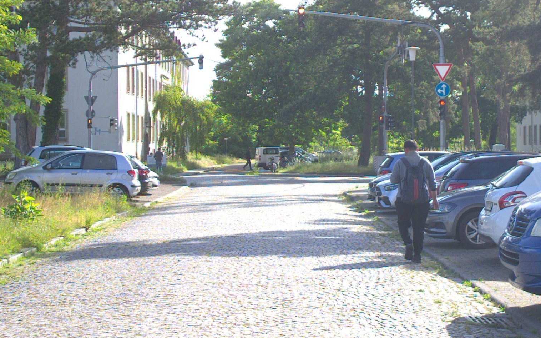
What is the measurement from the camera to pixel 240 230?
22867 mm

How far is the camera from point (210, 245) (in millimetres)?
19332

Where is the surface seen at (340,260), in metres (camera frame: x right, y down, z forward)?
(0.97, 1.26, 17.01)

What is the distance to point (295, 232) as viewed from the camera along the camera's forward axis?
22.3 metres

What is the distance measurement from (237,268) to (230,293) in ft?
8.87

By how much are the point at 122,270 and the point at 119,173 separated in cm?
1848

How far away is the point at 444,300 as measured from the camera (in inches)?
512

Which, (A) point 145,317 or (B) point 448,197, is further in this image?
(B) point 448,197

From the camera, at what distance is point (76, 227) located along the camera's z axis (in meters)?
22.1

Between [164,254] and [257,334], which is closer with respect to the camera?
[257,334]

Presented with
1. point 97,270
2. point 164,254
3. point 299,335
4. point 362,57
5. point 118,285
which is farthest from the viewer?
point 362,57

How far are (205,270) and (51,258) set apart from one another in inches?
140

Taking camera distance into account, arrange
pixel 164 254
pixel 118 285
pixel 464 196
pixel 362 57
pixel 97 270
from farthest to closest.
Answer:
1. pixel 362 57
2. pixel 464 196
3. pixel 164 254
4. pixel 97 270
5. pixel 118 285

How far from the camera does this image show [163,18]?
51.5 meters

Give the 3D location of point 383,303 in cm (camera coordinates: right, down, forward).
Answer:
(115, 135, 1238)

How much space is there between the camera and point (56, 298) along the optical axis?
12.8m

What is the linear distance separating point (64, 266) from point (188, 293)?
14.3ft

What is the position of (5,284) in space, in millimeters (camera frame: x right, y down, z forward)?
(-3210, 1386, 14864)

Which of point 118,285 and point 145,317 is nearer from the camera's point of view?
point 145,317

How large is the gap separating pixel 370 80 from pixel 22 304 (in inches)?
2554

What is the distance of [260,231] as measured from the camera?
22601 mm

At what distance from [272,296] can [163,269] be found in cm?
318

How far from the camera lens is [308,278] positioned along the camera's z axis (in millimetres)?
14511
